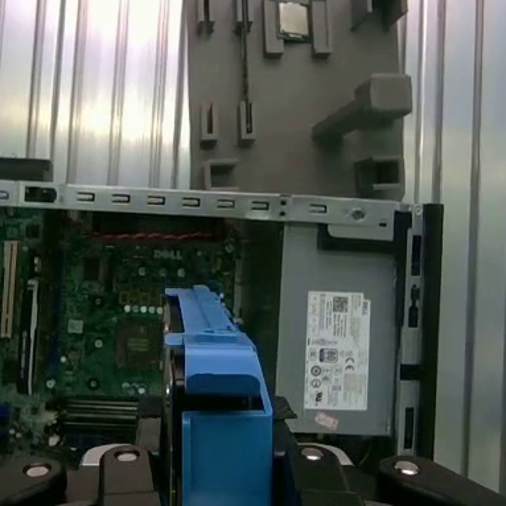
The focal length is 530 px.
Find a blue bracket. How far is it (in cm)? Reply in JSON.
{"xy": [226, 444], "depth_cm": 12.2}
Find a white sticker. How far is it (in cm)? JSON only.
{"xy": [338, 315], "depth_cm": 34.8}
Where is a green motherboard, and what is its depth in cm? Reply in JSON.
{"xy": [65, 286], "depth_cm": 48.0}
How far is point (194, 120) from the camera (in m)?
0.501
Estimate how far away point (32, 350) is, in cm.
40.5
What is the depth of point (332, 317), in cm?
34.7
